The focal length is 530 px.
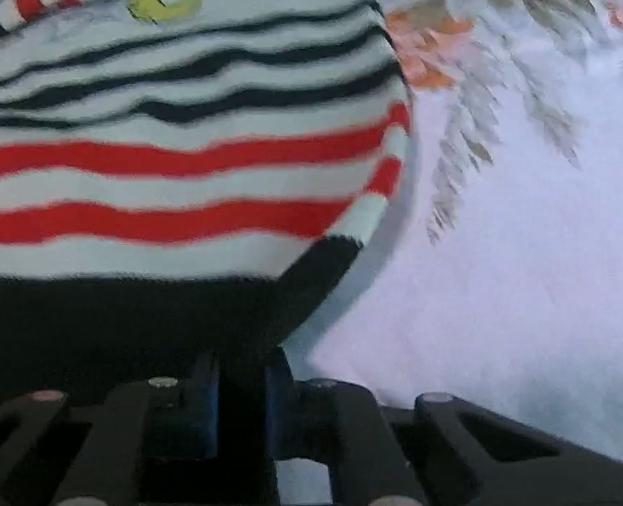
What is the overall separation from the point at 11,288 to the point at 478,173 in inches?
7.58

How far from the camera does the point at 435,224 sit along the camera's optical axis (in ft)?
0.631

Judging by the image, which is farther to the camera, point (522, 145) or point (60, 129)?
point (60, 129)

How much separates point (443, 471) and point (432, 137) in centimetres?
16.9

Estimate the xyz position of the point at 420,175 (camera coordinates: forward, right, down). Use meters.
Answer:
(0.208, 0.044, -0.030)

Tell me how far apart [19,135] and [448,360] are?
223 mm

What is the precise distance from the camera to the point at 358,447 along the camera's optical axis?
75 millimetres

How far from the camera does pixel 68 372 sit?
6.60 inches

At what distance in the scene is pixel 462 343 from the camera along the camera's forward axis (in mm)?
160

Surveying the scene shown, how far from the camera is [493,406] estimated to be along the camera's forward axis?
14.8 cm

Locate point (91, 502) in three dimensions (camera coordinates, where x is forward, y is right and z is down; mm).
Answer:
(55, -26, 31)

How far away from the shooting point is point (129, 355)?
0.170 meters

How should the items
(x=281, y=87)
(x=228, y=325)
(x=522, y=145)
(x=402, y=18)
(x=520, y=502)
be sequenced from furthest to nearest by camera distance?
(x=402, y=18) > (x=281, y=87) > (x=522, y=145) > (x=228, y=325) > (x=520, y=502)

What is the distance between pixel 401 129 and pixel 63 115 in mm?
177

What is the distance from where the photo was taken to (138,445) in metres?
0.071

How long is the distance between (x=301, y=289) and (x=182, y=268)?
50mm

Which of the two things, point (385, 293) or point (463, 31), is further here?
point (463, 31)

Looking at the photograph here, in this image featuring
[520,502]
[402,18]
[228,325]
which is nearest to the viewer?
[520,502]

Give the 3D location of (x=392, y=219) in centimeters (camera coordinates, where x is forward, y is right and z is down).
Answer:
(19.7, 3.0, -1.2)

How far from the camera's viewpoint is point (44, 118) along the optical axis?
25.3cm

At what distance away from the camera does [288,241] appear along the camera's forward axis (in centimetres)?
19.3

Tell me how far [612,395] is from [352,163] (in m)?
0.129

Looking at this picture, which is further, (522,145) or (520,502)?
(522,145)
